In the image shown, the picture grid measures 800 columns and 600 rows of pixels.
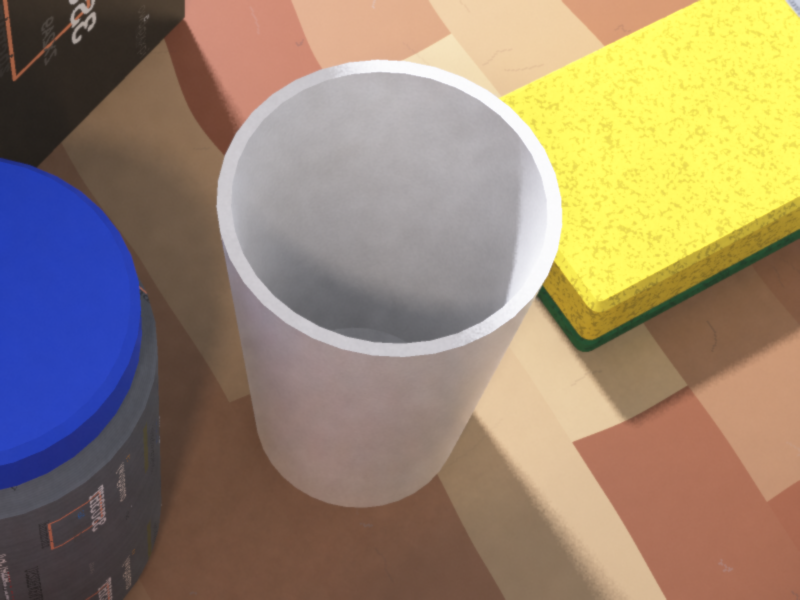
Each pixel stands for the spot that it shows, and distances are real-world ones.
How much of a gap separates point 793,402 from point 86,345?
0.681 feet

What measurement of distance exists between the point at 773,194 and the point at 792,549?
91mm

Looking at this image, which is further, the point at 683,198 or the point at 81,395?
the point at 683,198

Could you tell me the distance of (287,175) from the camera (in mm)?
487

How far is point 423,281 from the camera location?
528mm

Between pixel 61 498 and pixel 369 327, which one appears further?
pixel 369 327

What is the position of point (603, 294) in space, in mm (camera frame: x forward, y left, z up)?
(538, -50, 1)

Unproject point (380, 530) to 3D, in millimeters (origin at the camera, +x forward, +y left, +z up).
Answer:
(529, 5, -56)

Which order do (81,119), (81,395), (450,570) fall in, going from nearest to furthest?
1. (81,395)
2. (450,570)
3. (81,119)

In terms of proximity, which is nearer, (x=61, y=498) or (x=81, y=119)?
(x=61, y=498)

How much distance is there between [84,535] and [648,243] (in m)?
0.169

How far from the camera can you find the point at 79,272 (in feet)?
1.430

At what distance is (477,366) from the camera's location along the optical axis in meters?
0.461

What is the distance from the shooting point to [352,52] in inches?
23.49

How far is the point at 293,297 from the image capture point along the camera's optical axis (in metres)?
0.528

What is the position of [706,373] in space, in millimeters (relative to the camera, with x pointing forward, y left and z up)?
(558, -79, -19)

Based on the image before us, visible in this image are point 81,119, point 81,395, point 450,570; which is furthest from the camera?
point 81,119

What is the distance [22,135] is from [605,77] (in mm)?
152

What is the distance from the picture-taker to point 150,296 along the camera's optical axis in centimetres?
55.5

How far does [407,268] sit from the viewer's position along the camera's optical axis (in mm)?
527

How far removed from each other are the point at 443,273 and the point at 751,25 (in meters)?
0.124

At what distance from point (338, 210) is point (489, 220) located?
0.039m

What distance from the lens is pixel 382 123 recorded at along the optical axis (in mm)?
485
